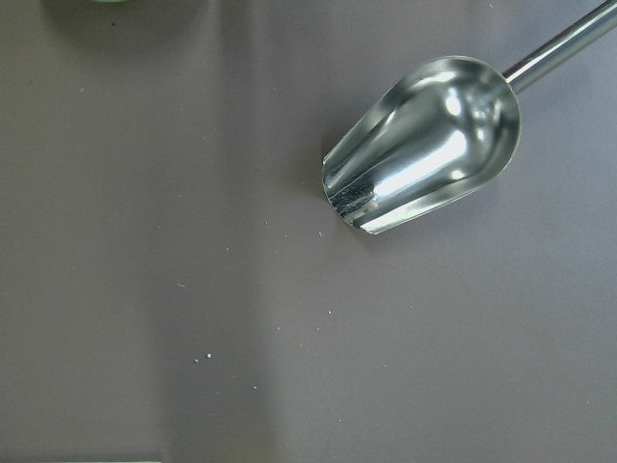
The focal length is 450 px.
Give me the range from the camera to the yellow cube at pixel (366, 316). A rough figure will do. There isn't a yellow cube in this view.
Is there a metal scoop in this image? Yes.
